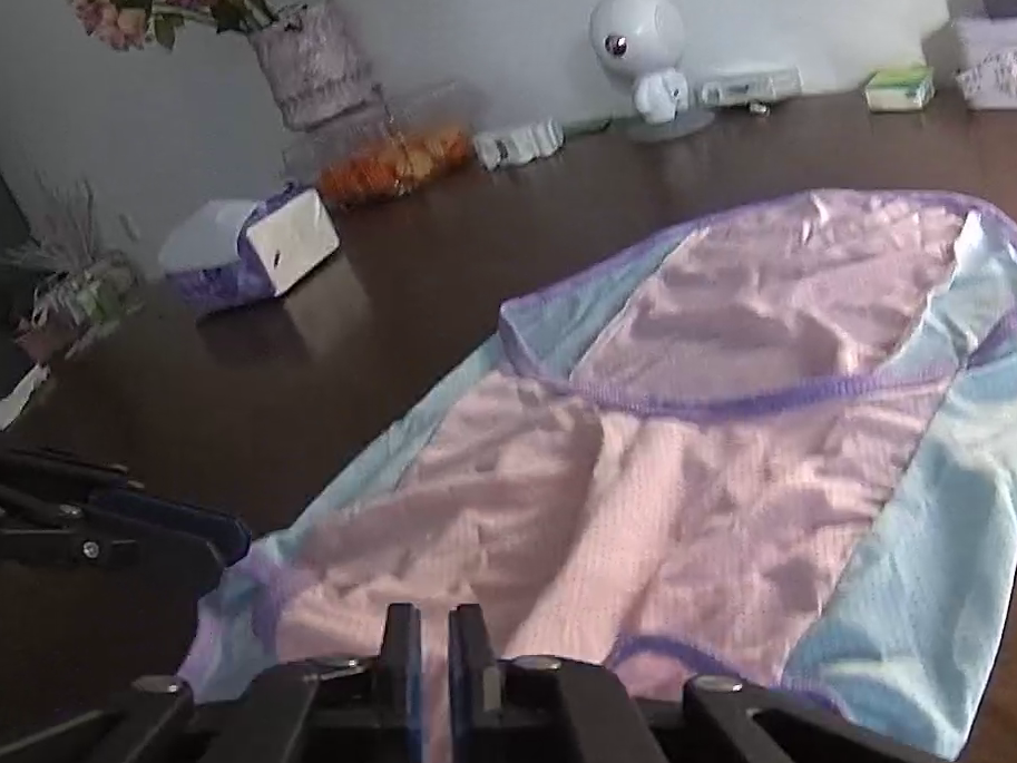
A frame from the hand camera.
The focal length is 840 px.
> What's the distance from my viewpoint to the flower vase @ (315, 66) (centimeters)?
99.0 cm
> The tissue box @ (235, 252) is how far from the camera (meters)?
0.708 m
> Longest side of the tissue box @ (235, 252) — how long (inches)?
6.8 in
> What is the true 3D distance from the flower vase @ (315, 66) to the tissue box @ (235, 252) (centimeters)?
42.0 cm
